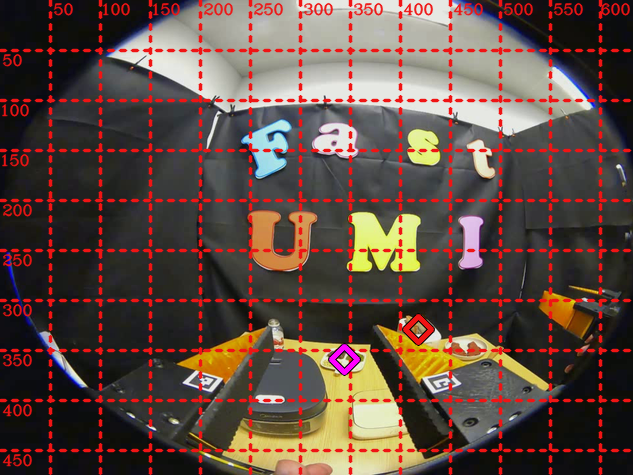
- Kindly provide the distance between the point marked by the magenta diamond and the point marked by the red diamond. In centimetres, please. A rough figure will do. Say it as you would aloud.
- twenty-nine centimetres
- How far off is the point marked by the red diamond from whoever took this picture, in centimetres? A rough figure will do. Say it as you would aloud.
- fifty-nine centimetres
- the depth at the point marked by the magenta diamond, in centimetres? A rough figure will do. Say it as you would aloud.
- sixty-four centimetres
